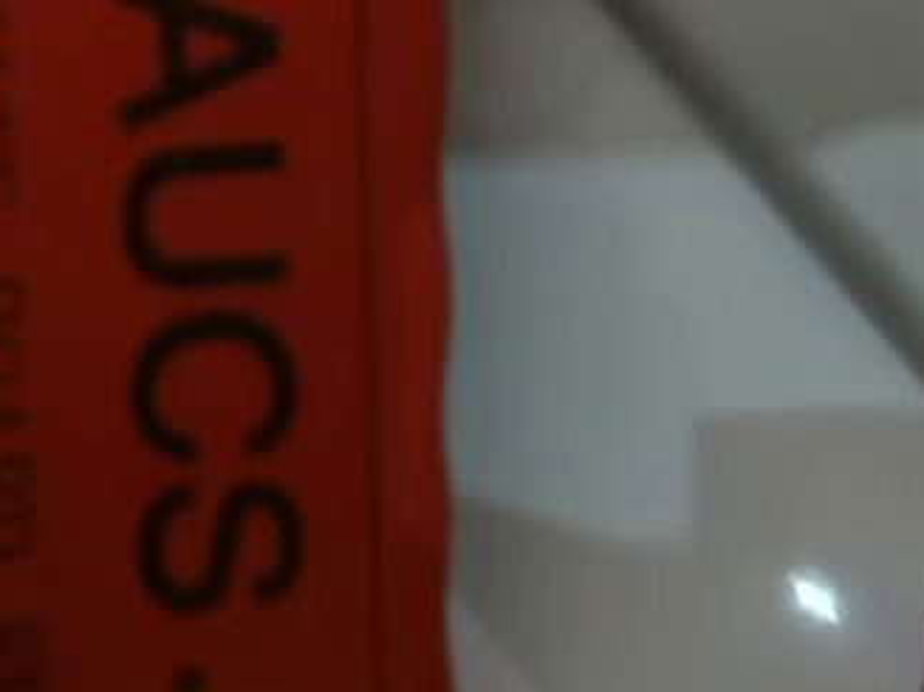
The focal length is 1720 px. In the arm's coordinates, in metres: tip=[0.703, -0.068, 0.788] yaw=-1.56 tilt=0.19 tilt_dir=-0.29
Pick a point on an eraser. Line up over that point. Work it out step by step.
Eraser: at (77, 281)
Where the gripper would land: (235, 554)
Gap right in the picture ≈ -0.013 m
Gap up in the picture ≈ 0.022 m
Picture right, in the arm's axes = (cos(yaw), sin(yaw)) = (cos(-1.56), sin(-1.56)) = (0.011, -1.000)
Picture up, in the arm's axes = (-sin(yaw), cos(yaw)) = (1.000, 0.011)
Move = gap right · picture right + gap up · picture up = -0.013 · (0.011, -1.000) + 0.022 · (1.000, 0.011) = (0.022, 0.013) m
New position = tip + move = (0.703, -0.068) + (0.022, 0.013) = (0.725, -0.055) m
Distance to move = √(0.022² + 0.013²) = 0.026 m
Lined up to begin with (within 0.02 m)? 0.026 ≥ 0.02, so no
